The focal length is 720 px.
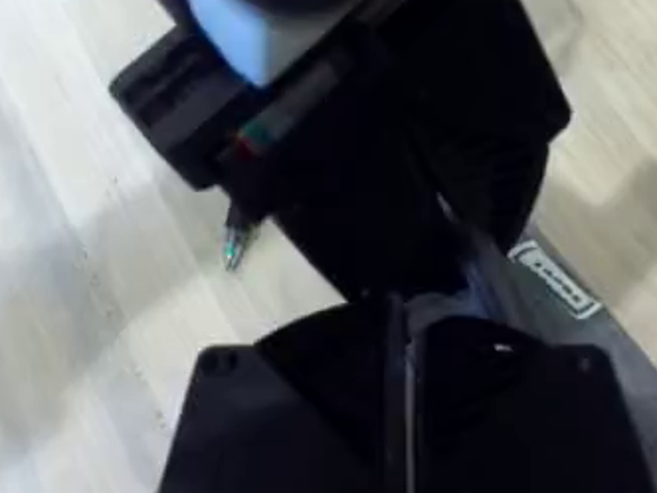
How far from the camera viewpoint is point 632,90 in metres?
0.31

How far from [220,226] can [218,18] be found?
0.22 meters

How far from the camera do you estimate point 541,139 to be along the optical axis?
0.21m

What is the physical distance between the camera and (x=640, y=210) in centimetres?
30.0

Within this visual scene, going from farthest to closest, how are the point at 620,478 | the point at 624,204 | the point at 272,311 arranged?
the point at 272,311
the point at 624,204
the point at 620,478

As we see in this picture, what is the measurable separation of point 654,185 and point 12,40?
1.077 feet

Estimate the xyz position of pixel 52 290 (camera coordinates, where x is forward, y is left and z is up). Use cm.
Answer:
(35.7, 13.0, -2.1)

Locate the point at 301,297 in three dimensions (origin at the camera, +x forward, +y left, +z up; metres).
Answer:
(0.327, 0.012, -0.023)

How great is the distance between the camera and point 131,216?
35.6 cm

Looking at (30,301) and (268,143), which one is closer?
(268,143)

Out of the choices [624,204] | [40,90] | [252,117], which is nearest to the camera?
[252,117]

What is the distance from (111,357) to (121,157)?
97 mm

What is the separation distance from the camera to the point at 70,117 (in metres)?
0.38

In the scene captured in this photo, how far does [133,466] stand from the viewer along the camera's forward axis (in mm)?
328

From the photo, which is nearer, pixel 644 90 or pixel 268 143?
pixel 268 143

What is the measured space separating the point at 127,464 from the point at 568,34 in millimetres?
278

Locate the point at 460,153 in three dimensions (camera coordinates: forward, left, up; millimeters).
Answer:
(199, -37, 26)

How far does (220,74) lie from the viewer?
6.16 inches

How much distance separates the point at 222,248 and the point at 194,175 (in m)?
0.19

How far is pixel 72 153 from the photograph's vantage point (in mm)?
372

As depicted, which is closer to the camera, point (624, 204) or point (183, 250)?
point (624, 204)

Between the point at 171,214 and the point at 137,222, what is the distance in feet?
0.06

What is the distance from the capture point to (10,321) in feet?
1.18
